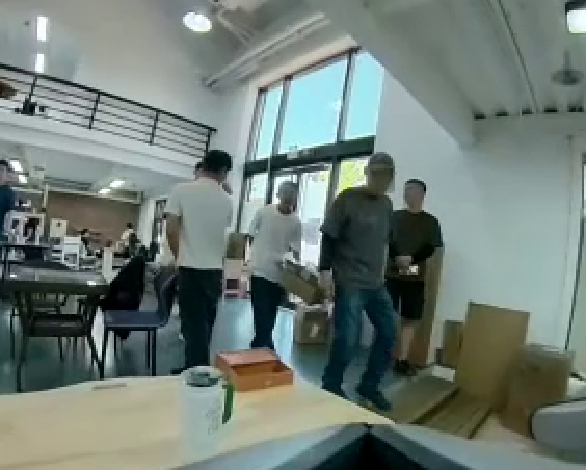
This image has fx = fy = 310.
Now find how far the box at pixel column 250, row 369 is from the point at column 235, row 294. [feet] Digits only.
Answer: 14.7
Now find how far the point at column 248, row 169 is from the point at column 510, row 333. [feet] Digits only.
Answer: 17.3
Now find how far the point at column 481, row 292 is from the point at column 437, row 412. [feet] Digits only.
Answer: 4.1
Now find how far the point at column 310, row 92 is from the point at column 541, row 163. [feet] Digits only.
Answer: 13.1
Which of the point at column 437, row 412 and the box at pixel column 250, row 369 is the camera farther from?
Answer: point at column 437, row 412
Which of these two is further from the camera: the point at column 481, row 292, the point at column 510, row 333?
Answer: point at column 481, row 292
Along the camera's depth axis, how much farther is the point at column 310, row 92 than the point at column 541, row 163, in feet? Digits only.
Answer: 9.8
